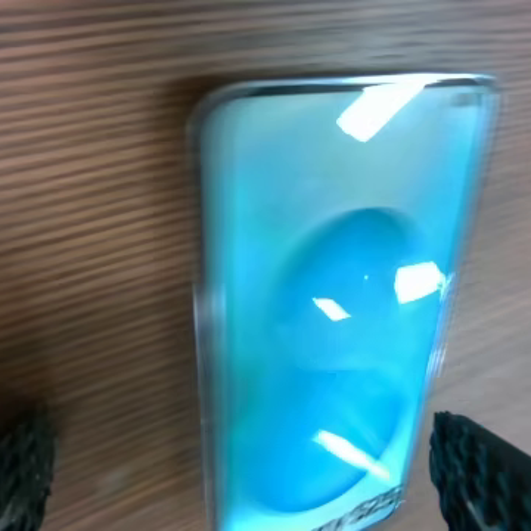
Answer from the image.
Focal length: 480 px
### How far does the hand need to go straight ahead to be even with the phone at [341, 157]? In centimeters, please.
Approx. 2.3 cm

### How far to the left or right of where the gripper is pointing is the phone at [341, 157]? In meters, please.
0.019 m right

